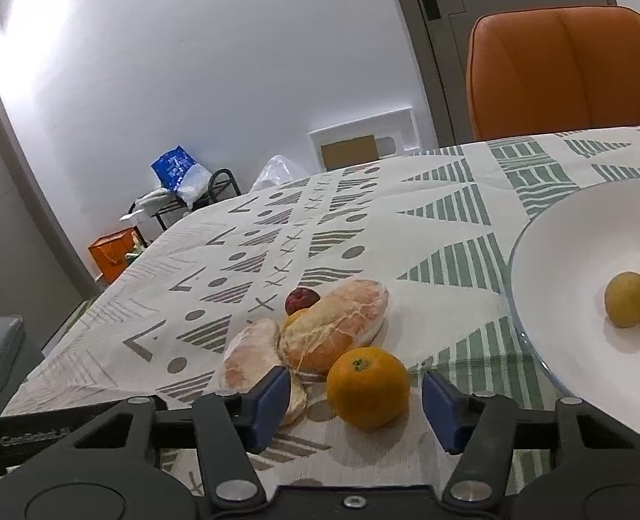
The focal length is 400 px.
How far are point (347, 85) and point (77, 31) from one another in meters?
1.599

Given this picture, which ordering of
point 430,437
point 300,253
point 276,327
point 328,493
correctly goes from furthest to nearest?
point 300,253
point 276,327
point 430,437
point 328,493

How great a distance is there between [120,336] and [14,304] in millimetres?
2456

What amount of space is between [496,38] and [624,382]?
62.7 cm

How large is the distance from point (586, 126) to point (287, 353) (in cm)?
67.7

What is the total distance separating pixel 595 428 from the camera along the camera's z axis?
0.066 meters

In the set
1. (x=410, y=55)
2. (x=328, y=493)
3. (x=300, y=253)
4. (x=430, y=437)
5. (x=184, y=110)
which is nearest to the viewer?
(x=328, y=493)

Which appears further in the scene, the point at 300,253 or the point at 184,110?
the point at 184,110

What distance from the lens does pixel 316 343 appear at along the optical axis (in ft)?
0.695

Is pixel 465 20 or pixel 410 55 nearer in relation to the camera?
pixel 465 20

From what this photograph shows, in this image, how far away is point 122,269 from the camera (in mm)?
2373

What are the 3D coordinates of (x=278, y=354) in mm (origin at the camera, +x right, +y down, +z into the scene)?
(-25, 57, 237)

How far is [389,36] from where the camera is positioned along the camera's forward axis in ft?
4.647

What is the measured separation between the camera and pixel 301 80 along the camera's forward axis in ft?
5.302

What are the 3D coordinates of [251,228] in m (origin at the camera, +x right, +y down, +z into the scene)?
(-0.076, -0.035, 0.439)

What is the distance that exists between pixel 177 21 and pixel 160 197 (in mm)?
896

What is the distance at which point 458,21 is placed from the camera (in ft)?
4.269

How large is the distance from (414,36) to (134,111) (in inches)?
57.48

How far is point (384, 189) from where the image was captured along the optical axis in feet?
1.304

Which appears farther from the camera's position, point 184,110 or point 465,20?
point 184,110

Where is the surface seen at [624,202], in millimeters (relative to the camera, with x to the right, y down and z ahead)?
(190, -39, 197)

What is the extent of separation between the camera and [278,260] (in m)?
0.346

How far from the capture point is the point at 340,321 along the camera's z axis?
21.8 centimetres
